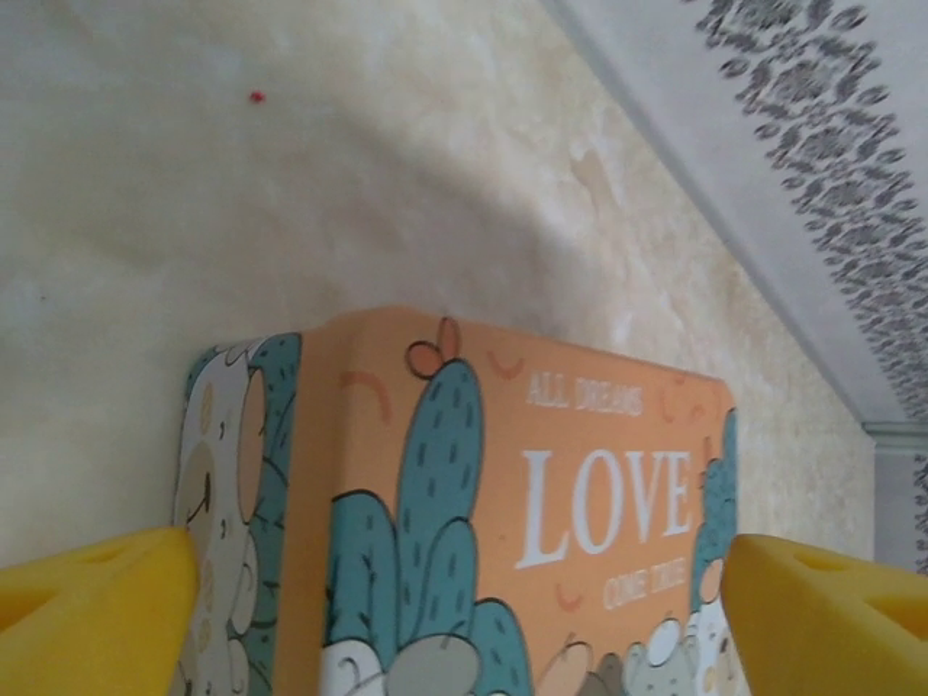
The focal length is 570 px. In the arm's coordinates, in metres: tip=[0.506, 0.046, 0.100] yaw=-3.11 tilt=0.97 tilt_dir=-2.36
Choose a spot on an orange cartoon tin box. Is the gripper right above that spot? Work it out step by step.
Orange cartoon tin box: pixel (432, 506)
Where the gripper would land: (423, 553)
Gap right in the picture: about 0.002 m
Gap up in the picture: about 0.008 m
Picture right, in the arm's axes = (cos(yaw), sin(yaw)) = (cos(-3.11), sin(-3.11)) = (-1.000, -0.032)
Picture up, in the arm's axes = (-sin(yaw), cos(yaw)) = (0.032, -1.000)
Move = gap right * picture right + gap up * picture up = 0.002 * (-1.000, -0.032) + 0.008 * (0.032, -1.000) = (-0.002, -0.008) m
Target = tip + move = (0.506, 0.046) + (-0.002, -0.008) = (0.504, 0.038) m
Length of the move = sqrt((-0.002)^2 + (-0.008)^2) = 0.008 m
Lined up (within 0.02 m)? 0.008 < 0.02, so yes
